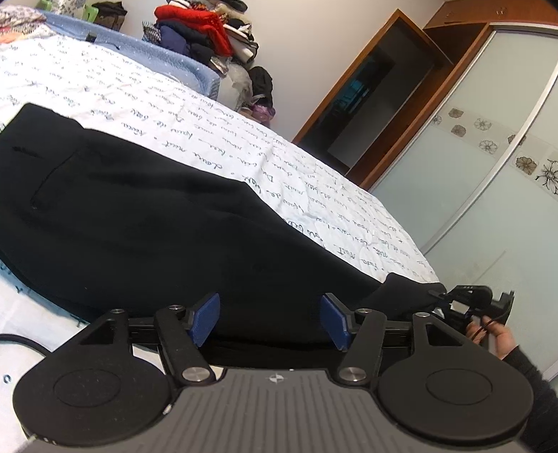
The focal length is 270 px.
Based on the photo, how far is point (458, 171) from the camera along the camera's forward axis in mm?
1066

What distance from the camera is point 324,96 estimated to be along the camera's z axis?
97.50 inches

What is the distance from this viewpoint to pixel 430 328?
0.078 m

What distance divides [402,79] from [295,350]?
4.200m

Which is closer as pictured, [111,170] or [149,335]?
[149,335]

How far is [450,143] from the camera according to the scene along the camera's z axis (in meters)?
1.194

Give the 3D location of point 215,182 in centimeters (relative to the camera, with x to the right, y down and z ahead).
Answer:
(-7.2, -5.1, 29.9)

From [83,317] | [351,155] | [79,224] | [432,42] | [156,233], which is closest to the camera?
[83,317]

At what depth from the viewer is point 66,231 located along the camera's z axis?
0.151 metres

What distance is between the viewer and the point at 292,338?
211mm

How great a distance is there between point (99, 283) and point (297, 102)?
8.834 ft

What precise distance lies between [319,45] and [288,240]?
259.4 centimetres

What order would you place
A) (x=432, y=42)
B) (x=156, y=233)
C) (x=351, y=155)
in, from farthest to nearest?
1. (x=351, y=155)
2. (x=432, y=42)
3. (x=156, y=233)

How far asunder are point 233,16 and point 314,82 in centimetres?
105.4

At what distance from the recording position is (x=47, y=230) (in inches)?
5.53

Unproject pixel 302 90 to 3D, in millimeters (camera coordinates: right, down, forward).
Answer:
(241, -1364, 2421)

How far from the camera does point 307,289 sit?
0.282m

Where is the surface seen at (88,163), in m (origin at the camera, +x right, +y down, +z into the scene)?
(-0.188, -0.064, 0.209)

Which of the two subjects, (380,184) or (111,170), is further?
(380,184)

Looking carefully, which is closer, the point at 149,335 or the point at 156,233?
the point at 149,335

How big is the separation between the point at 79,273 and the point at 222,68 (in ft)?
6.963

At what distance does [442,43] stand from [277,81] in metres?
1.837

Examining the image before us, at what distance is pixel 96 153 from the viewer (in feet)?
0.728
